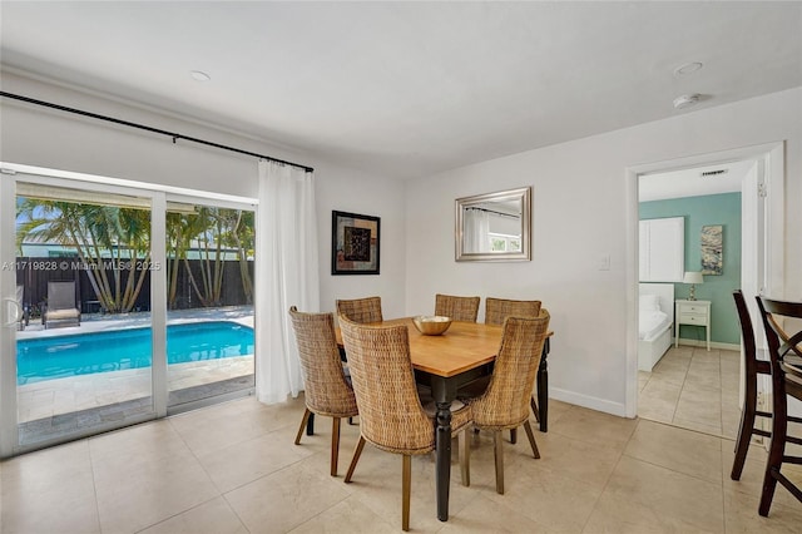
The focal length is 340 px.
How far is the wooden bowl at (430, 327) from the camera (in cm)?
248.2
